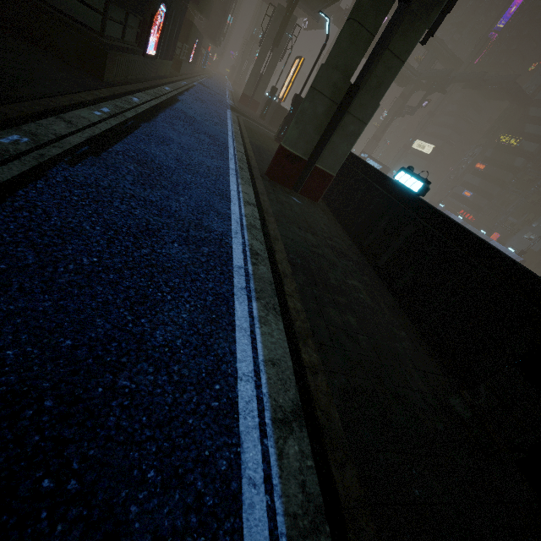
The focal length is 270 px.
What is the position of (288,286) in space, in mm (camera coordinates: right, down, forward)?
(288, 248, 4285)

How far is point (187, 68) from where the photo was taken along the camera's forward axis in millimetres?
25328

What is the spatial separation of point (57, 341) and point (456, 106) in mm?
100173

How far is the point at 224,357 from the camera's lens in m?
2.65

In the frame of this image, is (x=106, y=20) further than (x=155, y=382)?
Yes

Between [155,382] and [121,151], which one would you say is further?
[121,151]

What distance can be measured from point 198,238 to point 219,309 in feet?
4.69

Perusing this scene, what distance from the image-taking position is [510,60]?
2549 inches

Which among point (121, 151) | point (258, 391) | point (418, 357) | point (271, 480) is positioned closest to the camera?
point (271, 480)

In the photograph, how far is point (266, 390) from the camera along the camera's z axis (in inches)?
102

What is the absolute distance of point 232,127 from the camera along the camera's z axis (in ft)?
46.6

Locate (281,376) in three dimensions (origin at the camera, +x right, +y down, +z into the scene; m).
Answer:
(0.12, 1.11, 2.83)

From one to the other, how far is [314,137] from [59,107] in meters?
6.54

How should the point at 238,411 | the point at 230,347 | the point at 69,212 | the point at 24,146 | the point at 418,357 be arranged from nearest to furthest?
1. the point at 238,411
2. the point at 230,347
3. the point at 69,212
4. the point at 24,146
5. the point at 418,357

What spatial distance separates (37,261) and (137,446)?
1.88 meters

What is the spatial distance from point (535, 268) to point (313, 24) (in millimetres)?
58460

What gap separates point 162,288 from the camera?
116 inches

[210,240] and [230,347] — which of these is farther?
[210,240]

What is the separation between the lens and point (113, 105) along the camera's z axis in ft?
23.4

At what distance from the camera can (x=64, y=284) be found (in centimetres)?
241

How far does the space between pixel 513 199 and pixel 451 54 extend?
3836cm

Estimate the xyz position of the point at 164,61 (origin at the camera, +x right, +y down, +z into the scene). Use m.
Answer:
(-5.97, -11.76, 15.21)

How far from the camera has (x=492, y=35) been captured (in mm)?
68625
